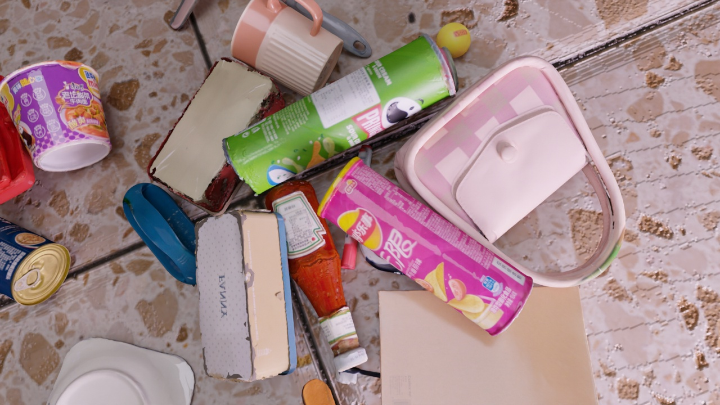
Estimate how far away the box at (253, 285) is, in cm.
53.0
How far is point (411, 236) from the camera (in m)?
0.47
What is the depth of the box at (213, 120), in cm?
59.7
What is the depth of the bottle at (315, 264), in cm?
55.2
